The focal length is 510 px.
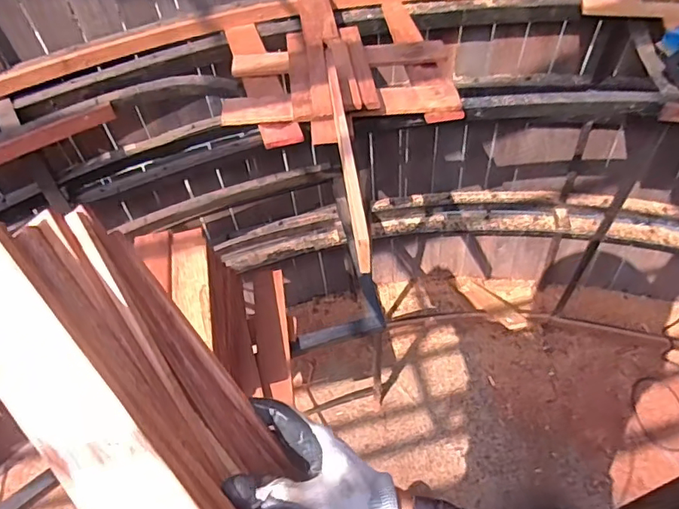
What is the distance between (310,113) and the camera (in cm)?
82.2

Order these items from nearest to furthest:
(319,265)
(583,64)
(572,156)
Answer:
(583,64)
(572,156)
(319,265)

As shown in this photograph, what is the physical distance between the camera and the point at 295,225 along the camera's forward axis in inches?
57.69

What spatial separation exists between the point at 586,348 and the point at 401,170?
2.448ft

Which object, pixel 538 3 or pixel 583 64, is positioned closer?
pixel 538 3

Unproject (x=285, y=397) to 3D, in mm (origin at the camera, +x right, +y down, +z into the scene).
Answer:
(-101, 265, 942)

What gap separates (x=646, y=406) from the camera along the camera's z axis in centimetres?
139.8

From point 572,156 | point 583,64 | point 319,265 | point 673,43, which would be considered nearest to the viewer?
point 673,43

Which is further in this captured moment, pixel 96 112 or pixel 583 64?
pixel 583 64

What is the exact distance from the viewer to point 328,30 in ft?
3.208

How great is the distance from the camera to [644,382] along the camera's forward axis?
1.431 metres

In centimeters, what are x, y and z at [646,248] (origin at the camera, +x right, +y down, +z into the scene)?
(88.8, -1.6, 148.7)

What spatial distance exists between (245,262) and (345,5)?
0.716 meters

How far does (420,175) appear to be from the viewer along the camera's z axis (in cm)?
147.5

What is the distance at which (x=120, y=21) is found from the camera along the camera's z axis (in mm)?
1063

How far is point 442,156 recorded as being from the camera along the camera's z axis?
144.1 centimetres

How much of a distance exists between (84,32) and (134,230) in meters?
0.424

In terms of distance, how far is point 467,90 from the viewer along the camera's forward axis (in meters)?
1.320

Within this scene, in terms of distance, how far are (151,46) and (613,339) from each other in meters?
1.425

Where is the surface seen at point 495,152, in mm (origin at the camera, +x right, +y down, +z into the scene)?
(431, -283, 1415)

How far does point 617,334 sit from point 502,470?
0.530m

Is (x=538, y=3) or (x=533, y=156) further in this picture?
(x=533, y=156)

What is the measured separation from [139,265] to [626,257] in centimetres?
151.2
